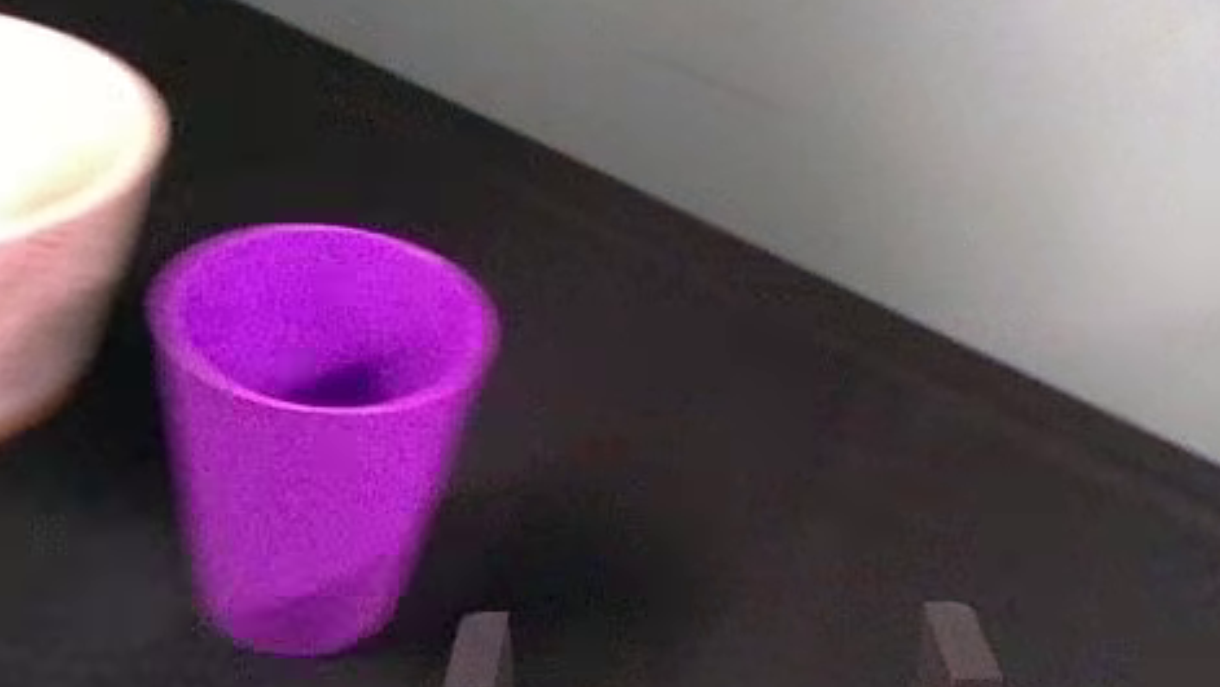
I need the width of the purple cup.

62 mm

Along whichever side is longest, how long is the purple cup?

101 mm

